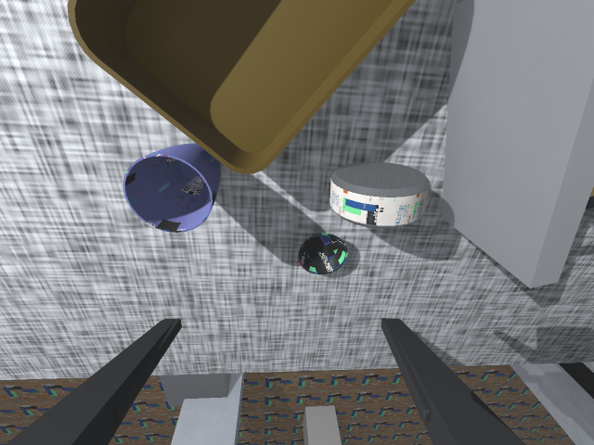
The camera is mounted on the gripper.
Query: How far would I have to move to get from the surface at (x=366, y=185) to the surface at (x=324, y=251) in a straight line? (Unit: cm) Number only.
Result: 13.0
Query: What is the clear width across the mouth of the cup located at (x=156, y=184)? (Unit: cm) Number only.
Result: 5.6
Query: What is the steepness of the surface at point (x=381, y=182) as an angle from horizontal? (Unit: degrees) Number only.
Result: 90
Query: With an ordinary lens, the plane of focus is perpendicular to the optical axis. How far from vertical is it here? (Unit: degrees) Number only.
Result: 61
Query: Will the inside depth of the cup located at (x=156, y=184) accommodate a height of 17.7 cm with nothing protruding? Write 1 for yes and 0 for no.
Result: 0
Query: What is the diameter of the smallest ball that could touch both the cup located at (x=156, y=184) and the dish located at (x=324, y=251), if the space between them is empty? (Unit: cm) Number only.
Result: 11.2
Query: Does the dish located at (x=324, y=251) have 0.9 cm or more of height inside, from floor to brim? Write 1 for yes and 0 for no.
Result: 1
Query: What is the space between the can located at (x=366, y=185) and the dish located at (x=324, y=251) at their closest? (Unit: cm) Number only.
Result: 4.2
